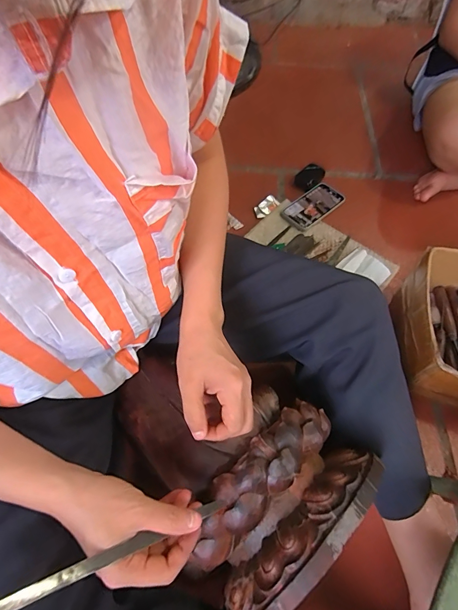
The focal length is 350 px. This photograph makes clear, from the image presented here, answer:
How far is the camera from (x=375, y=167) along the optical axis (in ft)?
3.053

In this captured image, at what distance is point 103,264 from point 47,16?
0.154 metres

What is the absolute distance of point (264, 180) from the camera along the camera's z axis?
0.886m

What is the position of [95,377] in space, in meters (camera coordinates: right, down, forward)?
(-0.150, 0.081, 0.402)

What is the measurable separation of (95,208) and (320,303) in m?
0.292

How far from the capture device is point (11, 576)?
0.288 m

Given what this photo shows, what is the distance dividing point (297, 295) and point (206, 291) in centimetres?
13.5

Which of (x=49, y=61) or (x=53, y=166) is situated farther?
(x=53, y=166)

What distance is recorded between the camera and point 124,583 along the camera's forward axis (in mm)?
272

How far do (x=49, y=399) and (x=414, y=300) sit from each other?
557mm

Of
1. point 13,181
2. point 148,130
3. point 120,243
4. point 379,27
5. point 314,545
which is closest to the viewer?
point 13,181

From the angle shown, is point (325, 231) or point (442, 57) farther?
point (442, 57)

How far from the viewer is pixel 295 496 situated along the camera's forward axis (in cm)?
36.9

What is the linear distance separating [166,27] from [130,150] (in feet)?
0.242

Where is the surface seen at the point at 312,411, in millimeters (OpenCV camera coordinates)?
(100, 126, 416)

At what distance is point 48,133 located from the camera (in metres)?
0.189

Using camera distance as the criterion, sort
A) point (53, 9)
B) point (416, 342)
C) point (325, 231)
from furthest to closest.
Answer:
point (325, 231), point (416, 342), point (53, 9)

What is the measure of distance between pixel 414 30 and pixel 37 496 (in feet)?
5.275

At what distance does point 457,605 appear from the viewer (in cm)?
27.5

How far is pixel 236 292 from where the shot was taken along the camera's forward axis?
45.3 cm

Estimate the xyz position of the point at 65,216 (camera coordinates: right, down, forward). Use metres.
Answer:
(-0.102, -0.055, 0.225)

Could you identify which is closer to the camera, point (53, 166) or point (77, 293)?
point (53, 166)

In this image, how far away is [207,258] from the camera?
381mm
